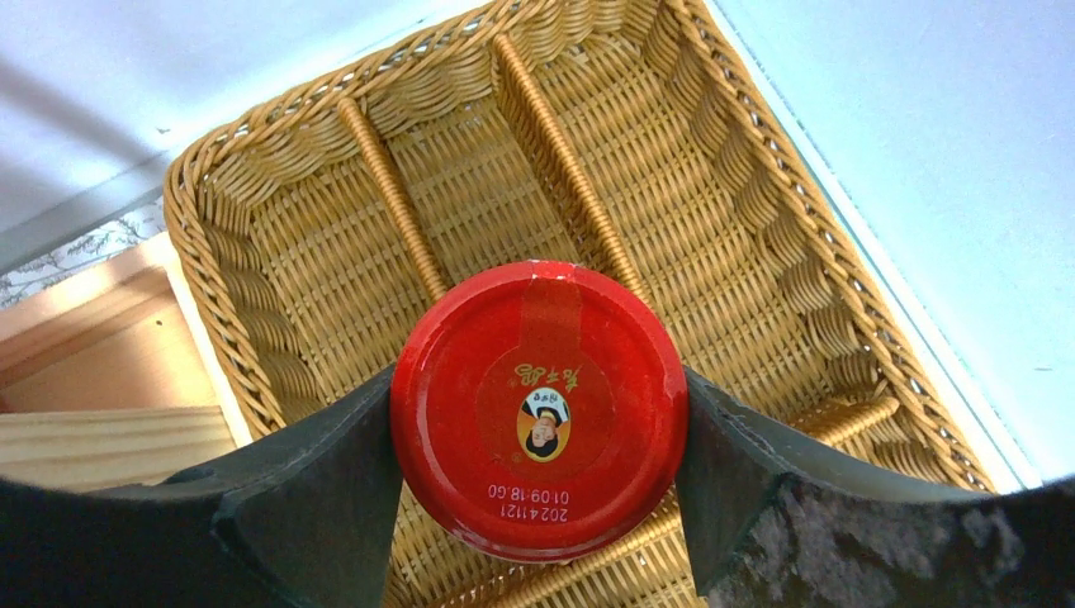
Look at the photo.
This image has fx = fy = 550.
What's the distance to the wicker basket from the camera position?
A: 27.5 cm
B: 16.5 cm
C: 76.5 cm
D: 45.8 cm
A: 27.5 cm
Need depth of the red-lidded jar from the camera.
A: 19.9 cm
B: 4.2 cm
C: 7.1 cm
D: 11.9 cm
D: 11.9 cm
Looking at the red-lidded jar, how wide is it?
A: 4.0 cm
B: 2.5 cm
C: 6.4 cm
D: 1.6 cm
C: 6.4 cm
